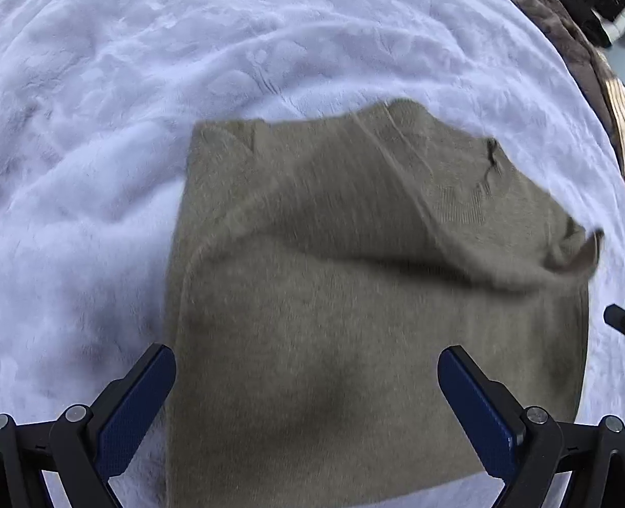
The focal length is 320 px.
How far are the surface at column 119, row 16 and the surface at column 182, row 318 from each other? approx. 26.7cm
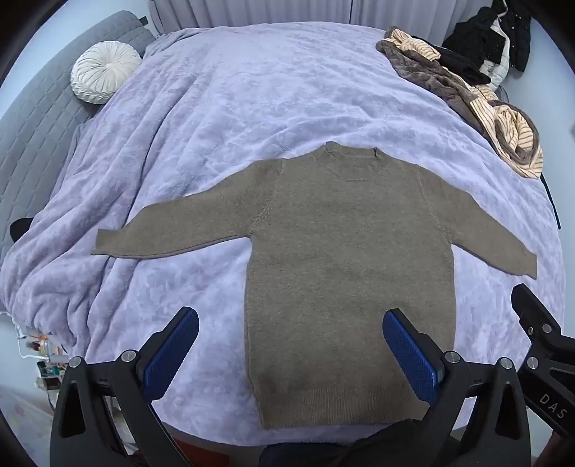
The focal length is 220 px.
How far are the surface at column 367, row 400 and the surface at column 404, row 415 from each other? approx. 8.8cm
